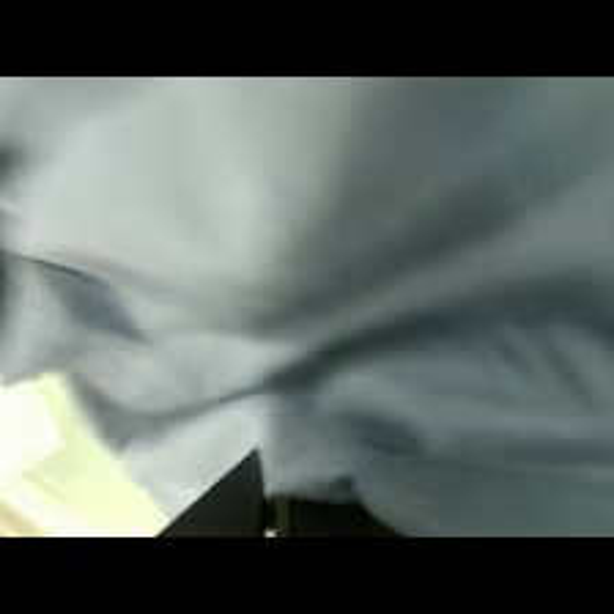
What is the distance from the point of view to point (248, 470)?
17.3 cm

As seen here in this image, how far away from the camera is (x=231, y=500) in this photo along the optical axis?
5.90 inches

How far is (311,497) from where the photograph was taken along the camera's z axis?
15.3 centimetres

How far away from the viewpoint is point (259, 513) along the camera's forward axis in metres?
0.150
